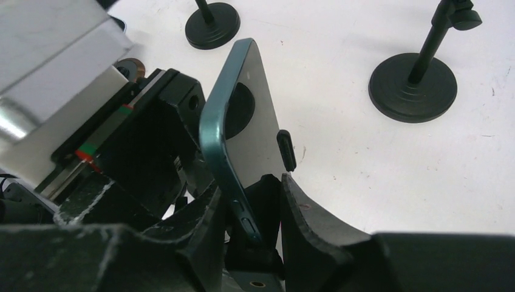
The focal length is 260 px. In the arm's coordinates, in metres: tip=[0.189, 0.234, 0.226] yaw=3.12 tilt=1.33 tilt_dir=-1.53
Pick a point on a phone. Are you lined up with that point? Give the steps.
Phone: at (238, 130)
Going straight down, the gripper lands at: (255, 179)
Error right in the picture ≈ 0.008 m, after correcting for the viewing angle (in raw pixels, the point is left of the landing spot)
Error up in the picture ≈ 0.002 m
Picture right, in the arm's axes = (cos(yaw), sin(yaw)) = (cos(3.12), sin(3.12)) = (-1.000, 0.022)
Picture up, in the arm's axes = (-sin(yaw), cos(yaw)) = (-0.022, -1.000)
Move = error right × picture right + error up × picture up = 0.008 × (-1.000, 0.022) + 0.002 × (-0.022, -1.000) = (-0.008, -0.002) m
New position = tip + move = (0.189, 0.234) + (-0.008, -0.002) = (0.181, 0.232) m
Length of the move = √((-0.008)² + (-0.002)²) = 0.008 m
Lined up (within 0.02 m)? 0.008 < 0.02, so yes
